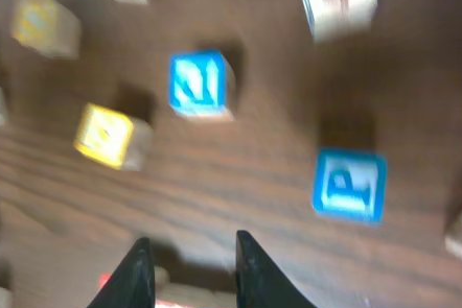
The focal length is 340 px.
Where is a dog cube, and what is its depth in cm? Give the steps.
Location: (114, 138)
Edges: (80, 128), (147, 150)
Span in pixels = sqrt((147 - 80)**2 + (150 - 128)**2) = 71 px
Real span ~ 4.5 cm
Distance from the camera = focal length * real span / span in pixels = 340 * 4.5 / 71 = 21.5 cm
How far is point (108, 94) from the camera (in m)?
0.242
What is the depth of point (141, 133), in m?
0.216
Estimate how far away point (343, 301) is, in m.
0.180
